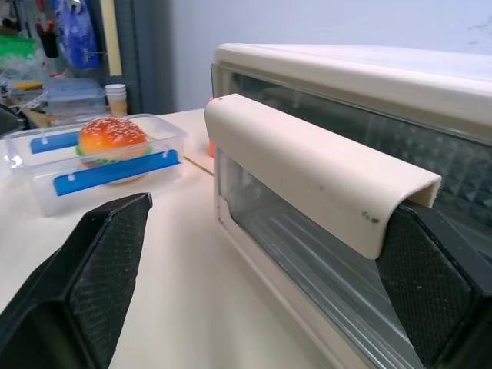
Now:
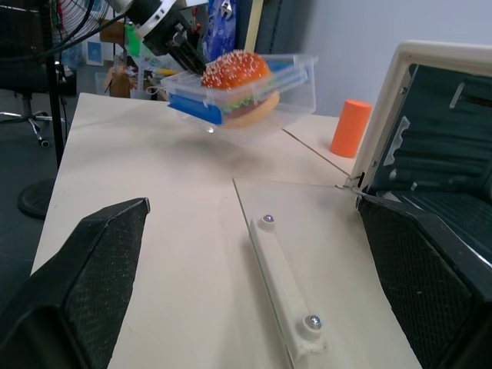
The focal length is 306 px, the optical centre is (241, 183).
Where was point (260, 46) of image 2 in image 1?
[123, 39]
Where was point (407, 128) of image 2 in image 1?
hidden
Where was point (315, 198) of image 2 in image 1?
[183, 235]
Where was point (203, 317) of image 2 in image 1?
out of view
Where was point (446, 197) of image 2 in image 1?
hidden
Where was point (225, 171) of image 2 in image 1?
hidden
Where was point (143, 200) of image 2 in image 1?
on the gripper
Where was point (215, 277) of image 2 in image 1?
out of view
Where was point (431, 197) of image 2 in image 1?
hidden
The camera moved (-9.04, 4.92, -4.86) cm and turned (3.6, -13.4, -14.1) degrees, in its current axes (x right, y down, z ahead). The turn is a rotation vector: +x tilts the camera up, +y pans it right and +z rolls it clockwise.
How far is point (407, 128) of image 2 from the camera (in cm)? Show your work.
Same point in image 1: hidden, so can't triangulate
Estimated depth ≈ 31.9 cm
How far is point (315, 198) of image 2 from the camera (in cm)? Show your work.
Same point in image 1: (183, 235)
Lens distortion: small
Without the rotation = (183, 235) rotated by (-3.6, 13.4, 14.1) degrees = (241, 247)
Parallax in x = 241 − 315 = -74 px
Pixels from centre = 241 − 241 = 0 px
Depth = (focal length × move right − pixels from centre × move ahead) ÷ parallax = (306 × (-9.04) − 0 × (-4.86)) ÷ (-74) = (-2766.24 − 0) ÷ (-74) = -2766.24 ÷ (-74) = 37.4 cm
